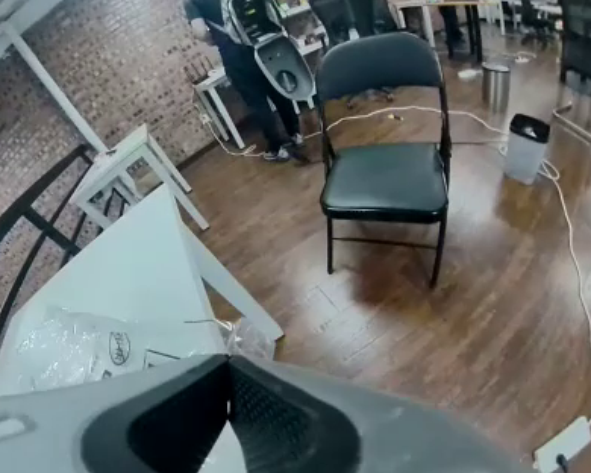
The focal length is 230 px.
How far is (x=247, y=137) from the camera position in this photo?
2394 millimetres

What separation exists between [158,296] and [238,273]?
3.330 ft

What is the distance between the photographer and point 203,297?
0.685ft

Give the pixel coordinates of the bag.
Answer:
(70, 344)

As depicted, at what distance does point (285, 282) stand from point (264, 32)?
1447 mm

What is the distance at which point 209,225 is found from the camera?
157.4 cm

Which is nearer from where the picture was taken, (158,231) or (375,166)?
(158,231)

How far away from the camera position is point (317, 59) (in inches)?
98.87

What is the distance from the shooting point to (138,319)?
202 mm

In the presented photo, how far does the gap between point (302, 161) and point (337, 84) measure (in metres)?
1.013

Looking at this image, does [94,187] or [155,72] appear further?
[155,72]

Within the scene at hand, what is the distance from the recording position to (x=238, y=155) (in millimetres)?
2184

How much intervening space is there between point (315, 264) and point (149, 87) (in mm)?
2464

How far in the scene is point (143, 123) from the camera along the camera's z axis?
79.10 inches

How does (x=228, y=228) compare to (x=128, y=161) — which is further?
(x=228, y=228)

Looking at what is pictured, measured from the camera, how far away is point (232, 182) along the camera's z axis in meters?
1.864

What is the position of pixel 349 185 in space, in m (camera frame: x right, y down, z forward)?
(0.190, -0.174, 0.813)

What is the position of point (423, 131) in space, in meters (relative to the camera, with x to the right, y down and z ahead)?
(0.941, -0.732, 1.555)
